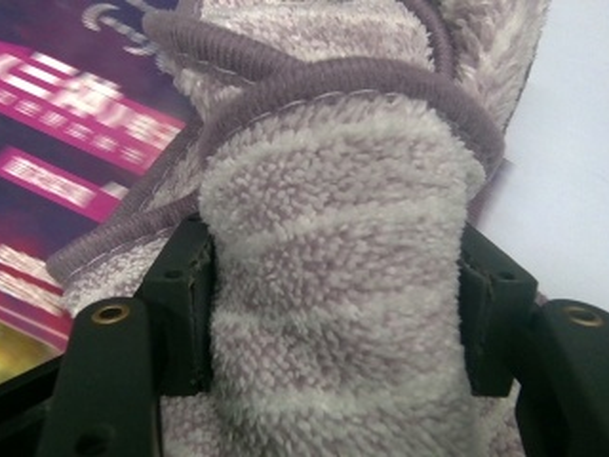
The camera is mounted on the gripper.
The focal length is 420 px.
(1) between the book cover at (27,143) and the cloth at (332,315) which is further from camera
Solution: the book cover
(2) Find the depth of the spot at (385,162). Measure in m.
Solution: 0.070 m
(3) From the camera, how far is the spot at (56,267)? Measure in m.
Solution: 0.098 m
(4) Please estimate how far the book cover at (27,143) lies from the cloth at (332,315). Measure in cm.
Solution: 11.4 cm
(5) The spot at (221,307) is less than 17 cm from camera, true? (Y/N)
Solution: Y
